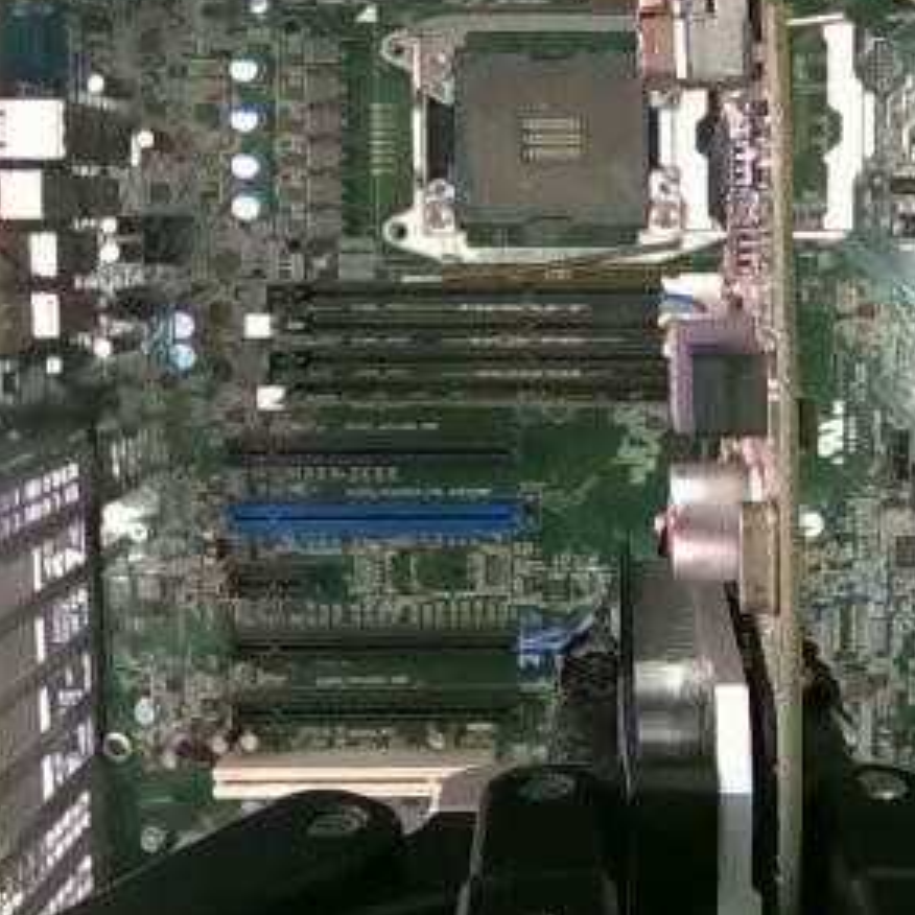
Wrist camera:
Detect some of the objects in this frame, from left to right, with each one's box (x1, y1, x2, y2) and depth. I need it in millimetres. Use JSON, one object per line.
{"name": "blue PCIe slot", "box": [226, 495, 526, 539], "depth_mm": 382}
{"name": "black memory slot", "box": [226, 432, 523, 467], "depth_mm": 382}
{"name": "black memory slot", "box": [229, 686, 523, 724], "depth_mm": 383}
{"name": "black memory slot", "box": [229, 624, 517, 661], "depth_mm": 387}
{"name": "CPU socket", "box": [382, 13, 714, 263], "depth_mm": 378}

